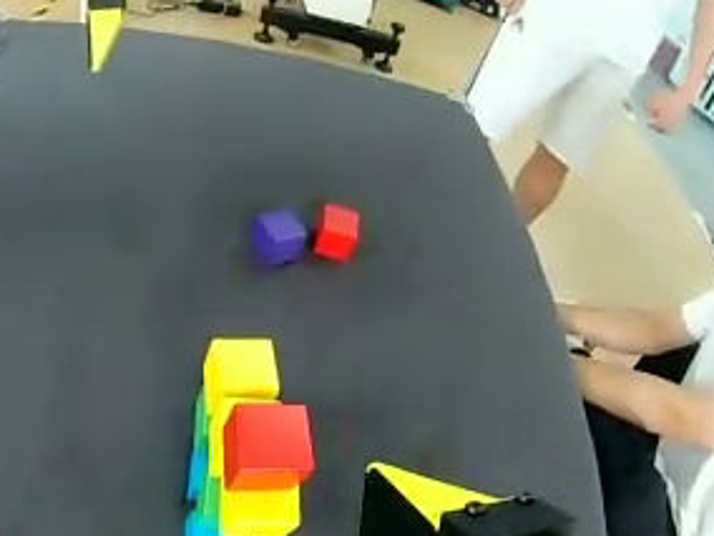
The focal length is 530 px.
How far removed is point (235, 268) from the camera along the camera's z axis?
397 mm

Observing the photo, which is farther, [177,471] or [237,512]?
[177,471]

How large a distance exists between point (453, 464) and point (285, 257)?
0.201 metres

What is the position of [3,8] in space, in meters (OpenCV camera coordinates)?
(-1.527, -1.258, 1.852)

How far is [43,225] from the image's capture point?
356 millimetres

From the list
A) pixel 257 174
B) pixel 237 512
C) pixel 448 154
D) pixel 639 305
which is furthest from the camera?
pixel 639 305

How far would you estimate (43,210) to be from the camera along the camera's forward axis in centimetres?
36.4

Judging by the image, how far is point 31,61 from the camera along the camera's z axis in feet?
1.590

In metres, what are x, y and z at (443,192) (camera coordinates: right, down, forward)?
(0.094, -0.078, 0.558)

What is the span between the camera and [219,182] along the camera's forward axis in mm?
451

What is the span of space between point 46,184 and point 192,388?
0.219 metres

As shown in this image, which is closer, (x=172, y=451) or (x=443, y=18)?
(x=172, y=451)

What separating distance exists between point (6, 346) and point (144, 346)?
0.306 ft

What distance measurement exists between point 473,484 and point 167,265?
0.276 m

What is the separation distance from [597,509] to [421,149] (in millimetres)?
412

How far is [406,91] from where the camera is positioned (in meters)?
0.687

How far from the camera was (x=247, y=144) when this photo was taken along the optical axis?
0.499 meters

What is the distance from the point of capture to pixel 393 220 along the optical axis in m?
0.500

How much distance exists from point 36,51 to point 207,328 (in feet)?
1.386

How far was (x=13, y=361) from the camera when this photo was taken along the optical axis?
28.1 centimetres

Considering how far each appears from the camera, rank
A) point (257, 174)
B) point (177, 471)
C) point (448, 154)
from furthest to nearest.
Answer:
1. point (448, 154)
2. point (257, 174)
3. point (177, 471)

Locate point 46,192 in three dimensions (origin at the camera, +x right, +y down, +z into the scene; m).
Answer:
(-0.248, -0.065, 0.377)

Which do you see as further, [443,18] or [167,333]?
[443,18]
